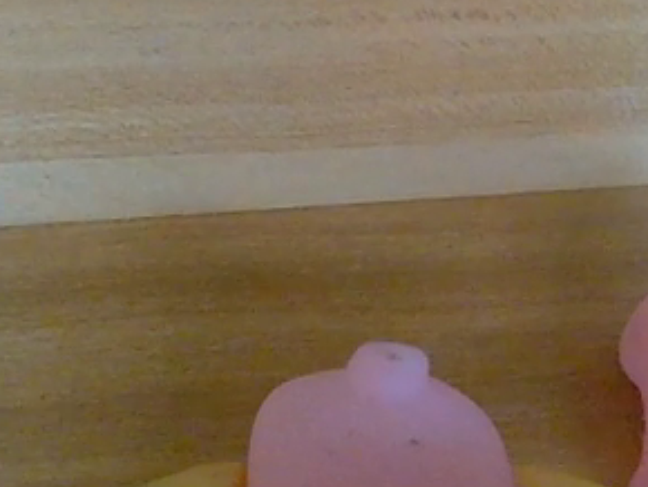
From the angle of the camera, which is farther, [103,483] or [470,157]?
[470,157]

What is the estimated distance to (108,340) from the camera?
0.12 meters

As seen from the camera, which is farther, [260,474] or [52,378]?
[52,378]

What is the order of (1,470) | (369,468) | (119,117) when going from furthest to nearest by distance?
(119,117) > (1,470) > (369,468)

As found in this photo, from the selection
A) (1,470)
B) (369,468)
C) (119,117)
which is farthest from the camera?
(119,117)

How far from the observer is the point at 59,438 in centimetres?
11.0

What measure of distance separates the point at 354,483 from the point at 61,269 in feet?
0.19

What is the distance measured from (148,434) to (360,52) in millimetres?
67

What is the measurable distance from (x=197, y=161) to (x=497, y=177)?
0.145 feet

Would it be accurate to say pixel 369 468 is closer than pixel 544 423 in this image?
Yes

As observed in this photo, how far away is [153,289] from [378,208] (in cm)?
3.4

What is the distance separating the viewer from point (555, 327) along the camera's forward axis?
12.2 centimetres

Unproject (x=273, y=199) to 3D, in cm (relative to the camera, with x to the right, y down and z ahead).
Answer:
(-0.7, -0.6, 12.7)

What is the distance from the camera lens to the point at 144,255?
0.12 m

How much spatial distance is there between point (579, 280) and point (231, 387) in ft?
0.17

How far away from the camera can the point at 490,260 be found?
125 mm

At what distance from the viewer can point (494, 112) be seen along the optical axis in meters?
0.14

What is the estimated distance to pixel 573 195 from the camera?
0.13 metres

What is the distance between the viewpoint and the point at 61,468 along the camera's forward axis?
0.11m

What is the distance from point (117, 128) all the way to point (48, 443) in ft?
0.15

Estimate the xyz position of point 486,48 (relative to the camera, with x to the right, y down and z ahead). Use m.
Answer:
(0.027, -0.032, 0.142)

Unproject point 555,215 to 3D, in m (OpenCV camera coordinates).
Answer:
(0.034, -0.004, 0.129)

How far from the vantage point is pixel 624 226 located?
129 mm
